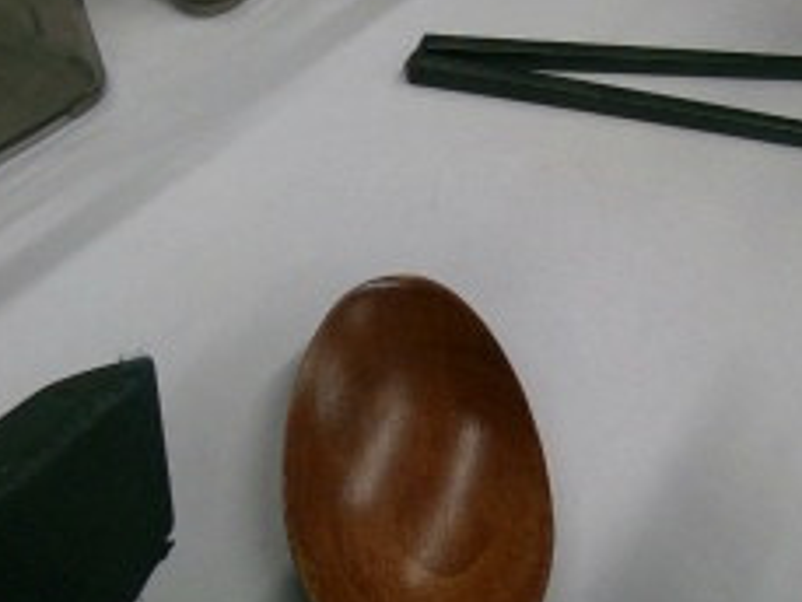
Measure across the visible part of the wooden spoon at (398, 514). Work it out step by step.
Real span ≈ 4.2 cm
Endpoints: (285, 514), (551, 514)
Apparent span = 551 − 285 = 266 px
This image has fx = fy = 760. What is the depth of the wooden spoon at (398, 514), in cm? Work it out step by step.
Depth = focal length × real span ÷ apparent span = 760 × 4.2 ÷ 266 = 12.0 cm
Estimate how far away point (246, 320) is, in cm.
14.8
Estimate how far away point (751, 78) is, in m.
0.207
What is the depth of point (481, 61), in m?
0.198
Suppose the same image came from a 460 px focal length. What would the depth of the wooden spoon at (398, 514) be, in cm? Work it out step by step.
Depth = focal length × real span ÷ apparent span = 460 × 4.2 ÷ 266 = 7.3 cm
